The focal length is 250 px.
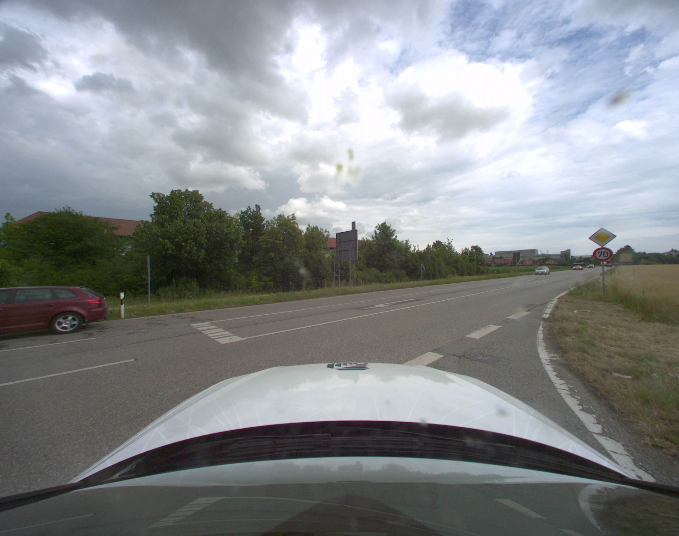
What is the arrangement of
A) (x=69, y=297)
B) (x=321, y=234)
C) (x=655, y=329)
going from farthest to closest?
(x=321, y=234) → (x=69, y=297) → (x=655, y=329)

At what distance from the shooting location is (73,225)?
19605 mm

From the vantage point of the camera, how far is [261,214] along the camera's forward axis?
2914cm

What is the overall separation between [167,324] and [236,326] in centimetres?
276

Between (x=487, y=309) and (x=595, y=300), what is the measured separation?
5.40 metres

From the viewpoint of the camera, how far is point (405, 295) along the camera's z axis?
1601 cm

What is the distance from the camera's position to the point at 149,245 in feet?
56.4

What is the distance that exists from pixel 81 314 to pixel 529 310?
1424 centimetres

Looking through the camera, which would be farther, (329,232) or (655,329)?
(329,232)

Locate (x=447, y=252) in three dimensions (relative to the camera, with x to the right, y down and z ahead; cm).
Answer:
(1910, -264, 4702)

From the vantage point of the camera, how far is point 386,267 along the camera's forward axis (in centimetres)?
3556

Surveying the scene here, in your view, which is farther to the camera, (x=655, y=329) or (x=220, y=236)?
(x=220, y=236)

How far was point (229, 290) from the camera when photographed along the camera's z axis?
2323cm

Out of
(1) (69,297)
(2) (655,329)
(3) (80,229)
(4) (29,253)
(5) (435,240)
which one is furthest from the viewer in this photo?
(5) (435,240)

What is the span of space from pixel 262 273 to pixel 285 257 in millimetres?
3116

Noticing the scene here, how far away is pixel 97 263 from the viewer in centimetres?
1906

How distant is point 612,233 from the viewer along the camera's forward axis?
10.6 m

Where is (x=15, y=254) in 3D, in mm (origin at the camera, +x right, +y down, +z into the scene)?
(-26279, -921, 20319)

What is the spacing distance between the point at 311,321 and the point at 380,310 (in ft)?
9.83

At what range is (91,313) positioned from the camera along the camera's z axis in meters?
7.73

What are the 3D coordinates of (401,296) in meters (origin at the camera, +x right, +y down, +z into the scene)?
(3.41, 1.78, 15.15)

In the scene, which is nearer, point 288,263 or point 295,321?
point 295,321

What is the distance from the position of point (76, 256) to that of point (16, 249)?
117 inches
